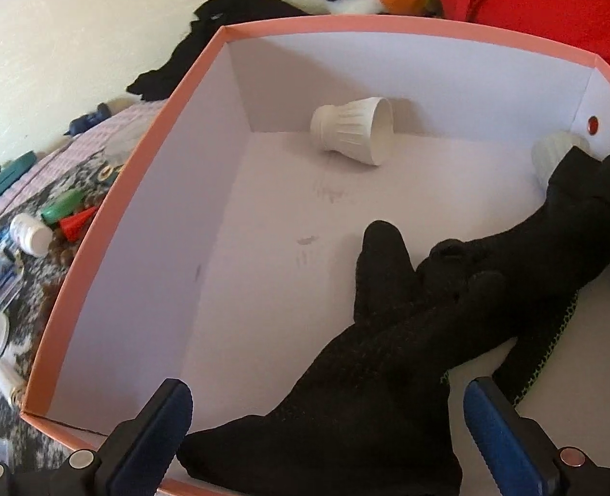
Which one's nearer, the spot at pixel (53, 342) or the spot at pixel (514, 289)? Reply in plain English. Out of the spot at pixel (53, 342) and the spot at pixel (514, 289), closest to the camera is the spot at pixel (53, 342).
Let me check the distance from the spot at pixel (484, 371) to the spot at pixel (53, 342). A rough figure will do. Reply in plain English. From the spot at pixel (484, 371) to the spot at pixel (53, 342) it is 24 centimetres.
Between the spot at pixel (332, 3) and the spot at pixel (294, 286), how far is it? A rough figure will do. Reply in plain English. The spot at pixel (332, 3) lies at a distance from the spot at pixel (294, 286) of about 48 centimetres.
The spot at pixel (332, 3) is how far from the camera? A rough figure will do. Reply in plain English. The photo places the spot at pixel (332, 3) at a depth of 42 centimetres.
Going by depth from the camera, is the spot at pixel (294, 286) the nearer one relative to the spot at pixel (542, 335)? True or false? False
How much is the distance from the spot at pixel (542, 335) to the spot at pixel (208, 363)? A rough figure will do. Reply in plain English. The straight-line distance between the spot at pixel (542, 335) and the spot at pixel (208, 363) is 23 centimetres.
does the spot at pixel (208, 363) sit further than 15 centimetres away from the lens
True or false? True
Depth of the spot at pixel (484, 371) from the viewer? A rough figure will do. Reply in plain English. The spot at pixel (484, 371) sits 16 centimetres from the camera.
